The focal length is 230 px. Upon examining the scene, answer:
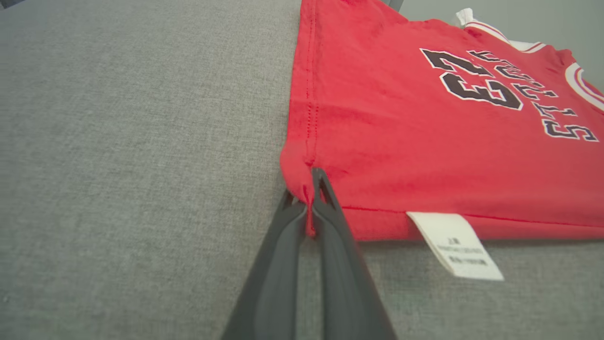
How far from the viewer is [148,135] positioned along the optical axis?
132 millimetres

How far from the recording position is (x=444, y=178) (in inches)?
5.64

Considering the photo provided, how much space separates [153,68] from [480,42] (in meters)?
0.385

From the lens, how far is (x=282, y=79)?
181mm

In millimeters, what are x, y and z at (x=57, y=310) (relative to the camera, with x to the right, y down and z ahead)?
(-99, 61, 85)

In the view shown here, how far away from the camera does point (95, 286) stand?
92 millimetres

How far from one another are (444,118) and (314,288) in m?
0.162

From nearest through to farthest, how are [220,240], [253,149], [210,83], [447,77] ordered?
1. [220,240]
2. [253,149]
3. [210,83]
4. [447,77]

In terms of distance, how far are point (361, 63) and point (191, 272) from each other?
7.84 inches

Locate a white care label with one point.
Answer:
(453, 243)

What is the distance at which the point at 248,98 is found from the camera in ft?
0.529

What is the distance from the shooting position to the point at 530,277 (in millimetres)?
121

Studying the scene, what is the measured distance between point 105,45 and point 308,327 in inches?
9.60

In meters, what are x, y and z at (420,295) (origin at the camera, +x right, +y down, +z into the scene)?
(0.058, 0.066, 0.111)

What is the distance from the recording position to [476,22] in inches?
12.70

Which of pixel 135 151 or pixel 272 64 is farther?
pixel 272 64

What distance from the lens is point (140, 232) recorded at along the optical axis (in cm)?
10.5

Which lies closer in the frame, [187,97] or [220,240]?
[220,240]
